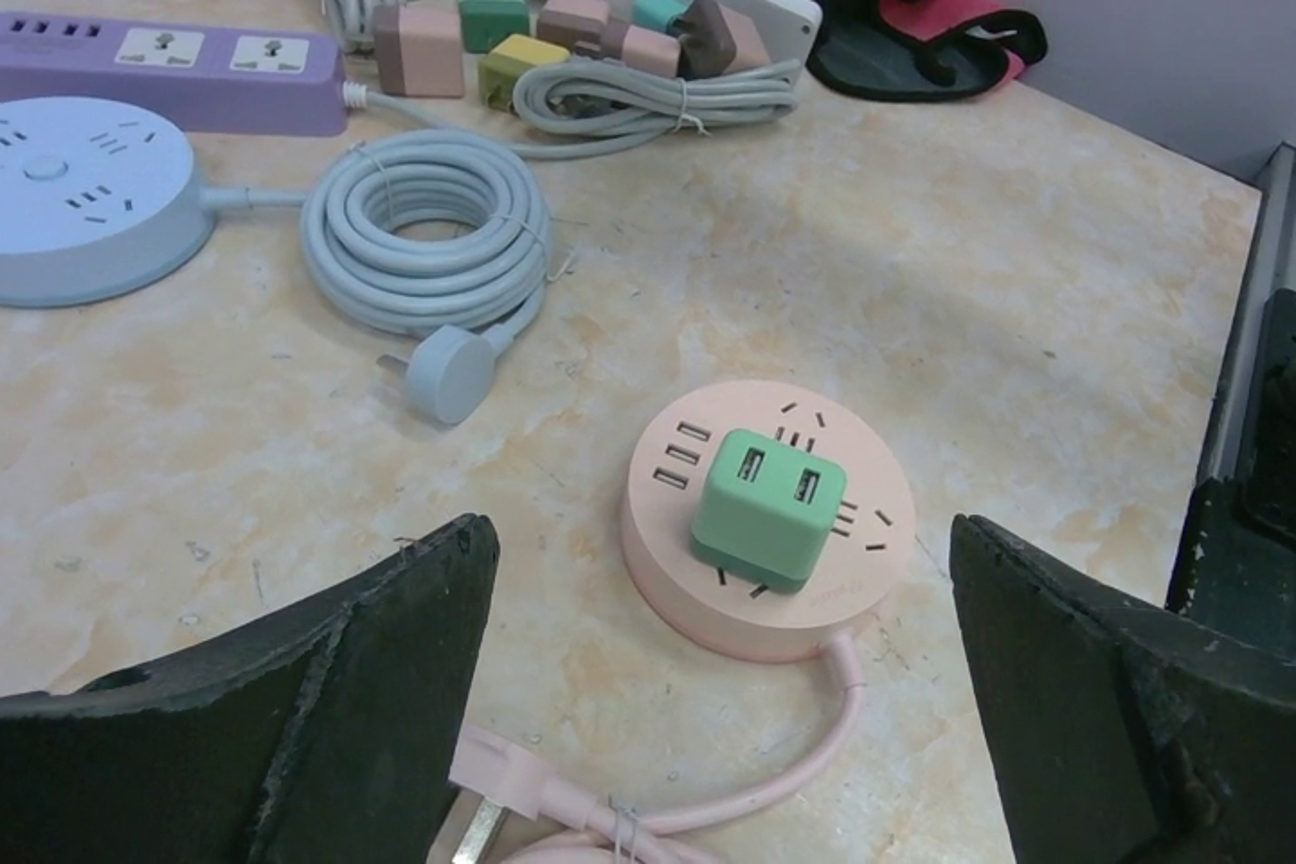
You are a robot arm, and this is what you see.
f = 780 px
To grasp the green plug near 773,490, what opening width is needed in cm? 3.9 centimeters
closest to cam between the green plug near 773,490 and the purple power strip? the green plug
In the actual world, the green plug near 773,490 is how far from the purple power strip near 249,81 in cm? 35.0 centimeters
